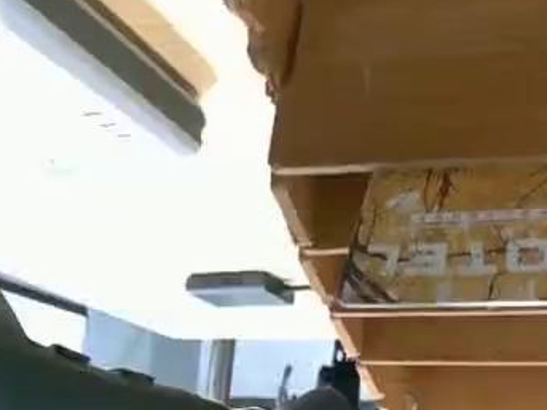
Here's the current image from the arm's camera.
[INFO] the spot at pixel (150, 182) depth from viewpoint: 38.9 cm
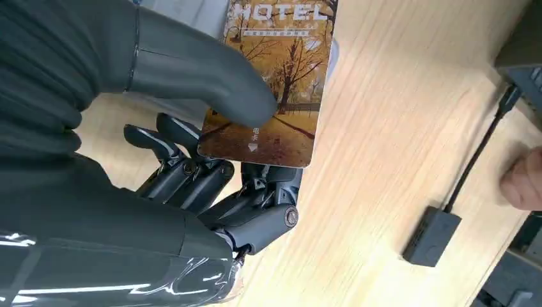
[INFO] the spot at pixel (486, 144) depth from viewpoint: 30.0 cm
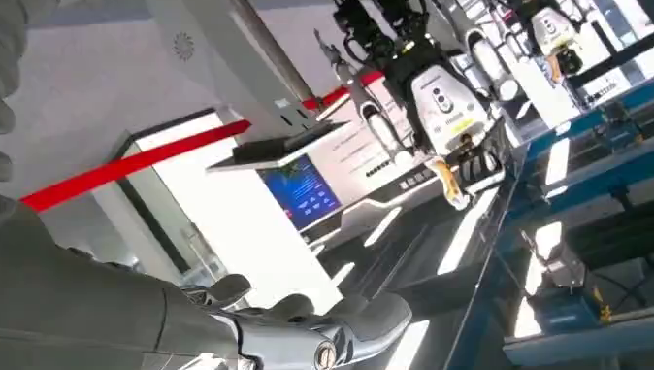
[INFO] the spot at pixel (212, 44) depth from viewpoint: 133.6 cm
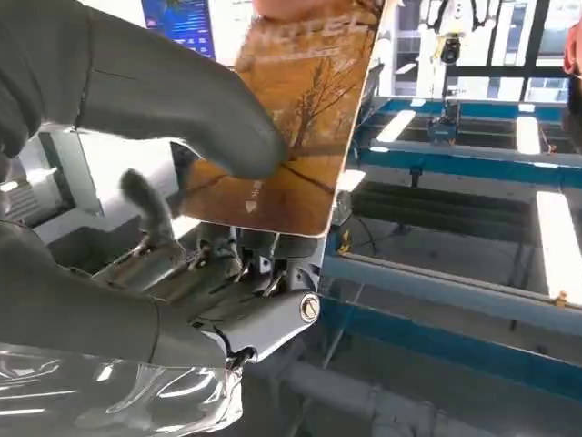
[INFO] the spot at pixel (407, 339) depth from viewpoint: 205.4 cm
